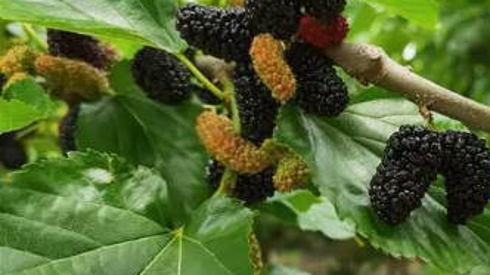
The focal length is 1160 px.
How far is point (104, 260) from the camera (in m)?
0.293
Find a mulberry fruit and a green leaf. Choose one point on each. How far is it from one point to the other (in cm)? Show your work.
Mulberry fruit: at (405, 173), depth ≈ 30.1 cm
Green leaf: at (353, 176), depth ≈ 31.6 cm
Offset in the image plane ≈ 1.4 cm
Depth offset = 31.6 - 30.1 = 1.5 cm
Total distance = √(offset in the image plane² + depth offset²) = √(1.4² + 1.5²) = 2.1 cm
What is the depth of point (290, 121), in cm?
30.9
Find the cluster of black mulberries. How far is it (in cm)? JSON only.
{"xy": [424, 169], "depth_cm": 30.3}
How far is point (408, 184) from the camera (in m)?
0.300
